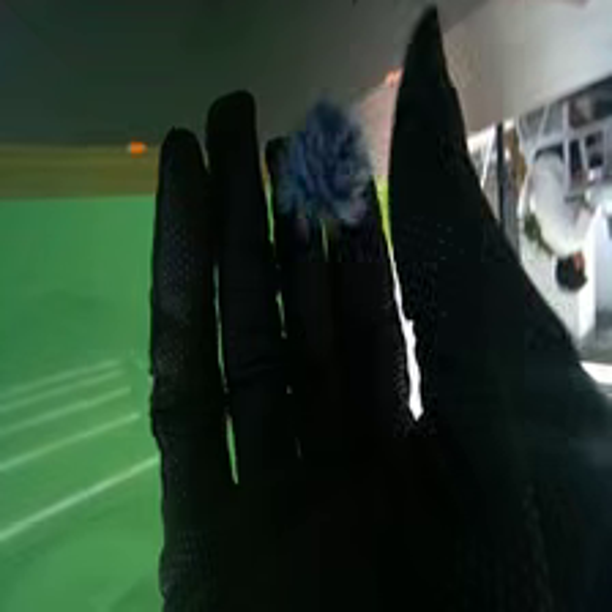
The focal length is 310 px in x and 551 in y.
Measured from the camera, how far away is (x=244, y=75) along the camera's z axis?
0.623ft

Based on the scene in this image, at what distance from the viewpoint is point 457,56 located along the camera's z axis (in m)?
0.213

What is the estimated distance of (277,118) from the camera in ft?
0.799

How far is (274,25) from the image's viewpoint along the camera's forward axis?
0.160 m

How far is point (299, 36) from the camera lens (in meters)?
0.171

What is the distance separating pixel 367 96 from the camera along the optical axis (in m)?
0.242
